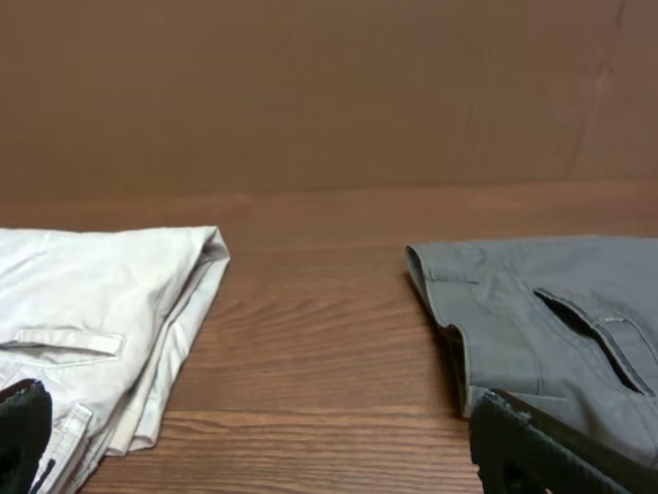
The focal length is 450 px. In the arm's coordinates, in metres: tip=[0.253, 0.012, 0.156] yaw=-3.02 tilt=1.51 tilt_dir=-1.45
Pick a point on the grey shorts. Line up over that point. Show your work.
Grey shorts: at (566, 313)
Going straight down, the gripper lands: below the image
Gap right in the image ~ 0.211 m
Gap up in the image ~ 0.184 m
Image right, in the arm's axes = (cos(yaw), sin(yaw)) = (cos(-3.02), sin(-3.02)) = (-0.993, -0.121)
Image up, in the arm's axes = (-sin(yaw), cos(yaw)) = (0.121, -0.993)
Move = gap right * image right + gap up * image up = 0.211 * (-0.993, -0.121) + 0.184 * (0.121, -0.993) = (-0.187, -0.208) m
New position = tip + move = (0.253, 0.012) + (-0.187, -0.208) = (0.066, -0.196) m
Length of the move = sqrt((-0.187)**2 + (-0.208)**2) = 0.280 m
Already lined up (within 0.02 m)? 0.280 >= 0.02, so no
